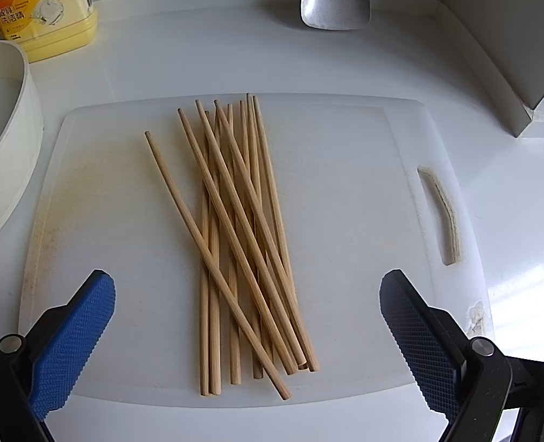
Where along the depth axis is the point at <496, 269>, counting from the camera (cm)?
about 26cm

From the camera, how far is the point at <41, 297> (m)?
about 0.21m

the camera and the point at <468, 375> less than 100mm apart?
yes

